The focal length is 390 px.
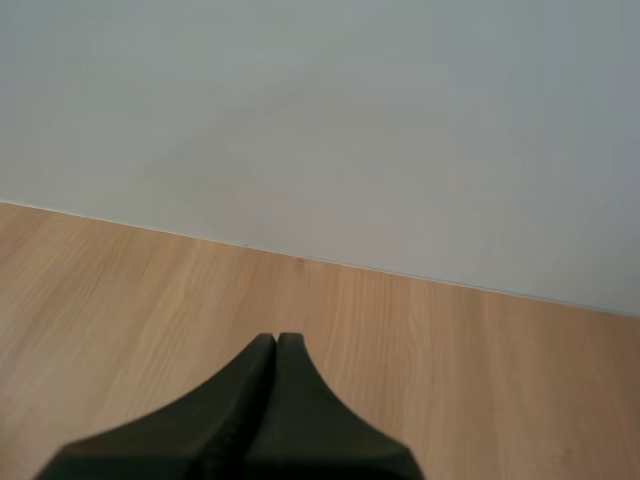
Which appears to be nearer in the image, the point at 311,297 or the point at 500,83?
the point at 500,83

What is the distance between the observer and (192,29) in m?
0.292

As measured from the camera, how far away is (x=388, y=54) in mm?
279

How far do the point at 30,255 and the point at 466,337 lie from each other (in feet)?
1.663

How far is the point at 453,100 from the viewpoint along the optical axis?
0.295m

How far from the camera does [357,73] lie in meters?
0.294

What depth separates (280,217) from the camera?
429mm

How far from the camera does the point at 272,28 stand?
0.281m

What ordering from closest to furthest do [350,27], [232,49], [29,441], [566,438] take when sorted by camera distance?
1. [350,27]
2. [232,49]
3. [29,441]
4. [566,438]

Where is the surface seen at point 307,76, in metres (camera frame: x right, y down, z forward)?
(-0.012, -0.132, 0.304)

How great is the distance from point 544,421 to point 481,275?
0.508 ft

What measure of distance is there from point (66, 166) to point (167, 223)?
0.124 metres

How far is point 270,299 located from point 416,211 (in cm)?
18.4

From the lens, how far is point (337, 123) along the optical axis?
0.330 m

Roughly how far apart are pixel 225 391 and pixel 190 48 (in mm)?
306

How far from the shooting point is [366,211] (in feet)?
1.308

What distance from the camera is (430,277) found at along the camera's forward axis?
0.456 meters

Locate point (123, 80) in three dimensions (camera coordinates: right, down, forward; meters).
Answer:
(-0.174, -0.143, 0.336)

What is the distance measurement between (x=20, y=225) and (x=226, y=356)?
1.094ft

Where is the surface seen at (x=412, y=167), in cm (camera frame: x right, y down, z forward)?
(8.1, -6.9, 34.8)

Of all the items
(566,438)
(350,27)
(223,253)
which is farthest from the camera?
(223,253)

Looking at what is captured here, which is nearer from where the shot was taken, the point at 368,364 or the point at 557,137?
the point at 557,137

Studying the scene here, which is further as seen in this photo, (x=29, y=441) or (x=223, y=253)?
(x=223, y=253)
